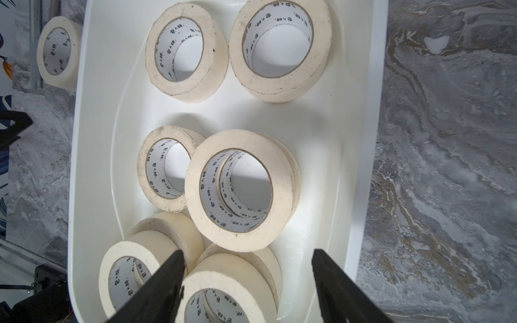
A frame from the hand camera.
Verify: width of the art tape at pixel (241, 228) > 8 centimetres? Yes or no?
yes
Can you tell how far the tape roll at pixel (185, 21) is from the camera? Spell it out.
twenty-five centimetres
